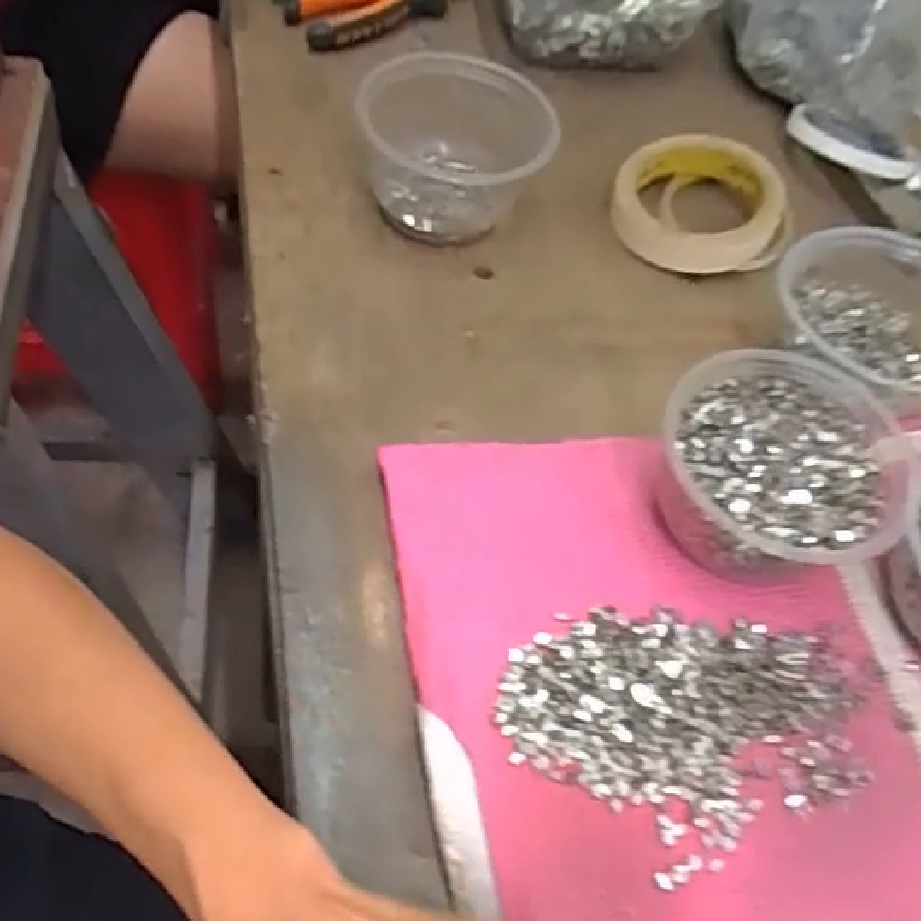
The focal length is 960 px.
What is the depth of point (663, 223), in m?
0.583
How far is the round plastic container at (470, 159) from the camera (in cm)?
57.9
